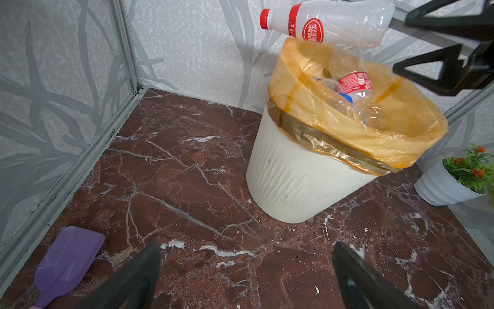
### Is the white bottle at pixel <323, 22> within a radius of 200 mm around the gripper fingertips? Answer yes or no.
no

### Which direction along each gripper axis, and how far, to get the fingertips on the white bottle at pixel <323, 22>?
right: 106 mm, up: 131 mm, forward: 224 mm

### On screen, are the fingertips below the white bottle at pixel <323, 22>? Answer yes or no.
yes

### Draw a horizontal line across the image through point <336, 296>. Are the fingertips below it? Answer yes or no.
no

